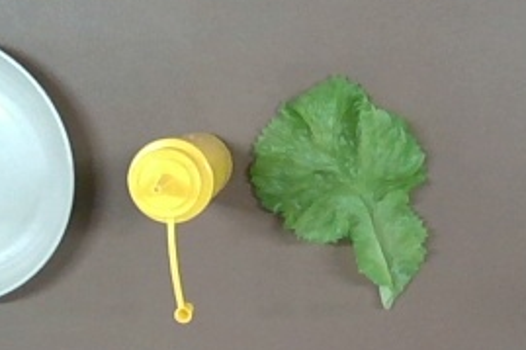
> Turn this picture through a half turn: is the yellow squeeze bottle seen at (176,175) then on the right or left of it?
right
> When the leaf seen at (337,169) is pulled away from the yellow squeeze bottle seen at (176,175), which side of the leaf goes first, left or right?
right
